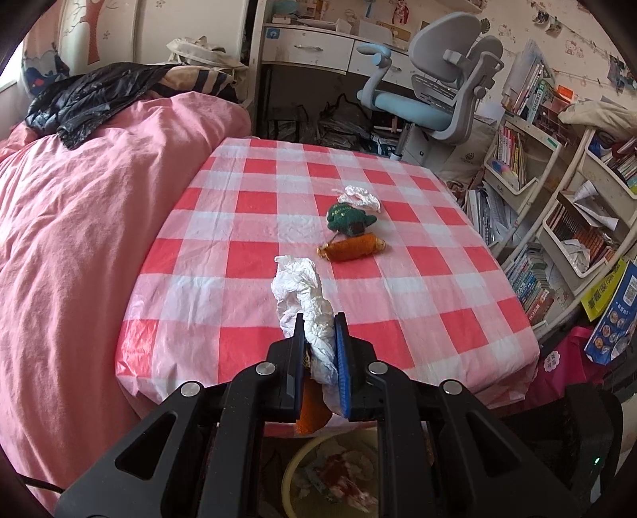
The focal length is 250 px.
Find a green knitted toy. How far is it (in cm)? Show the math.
Position in the image: (348, 217)
Edge pixels: (327, 211), (366, 228)
Size in pixels = √((366 − 327)² + (228 − 211)²) = 43 px
Real size ≈ 5.4 cm
Distance from the camera = focal length × real size / size in pixels = 250 × 5.4 / 43 = 31.4 cm
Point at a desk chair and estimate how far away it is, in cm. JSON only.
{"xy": [430, 92], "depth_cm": 62.3}
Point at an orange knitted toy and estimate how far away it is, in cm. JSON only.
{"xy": [354, 247], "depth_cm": 27.6}
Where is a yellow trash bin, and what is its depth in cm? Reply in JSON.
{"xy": [292, 467], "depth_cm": 23.7}
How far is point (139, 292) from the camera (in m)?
0.190
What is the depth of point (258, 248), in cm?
26.6
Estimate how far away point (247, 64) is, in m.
0.793
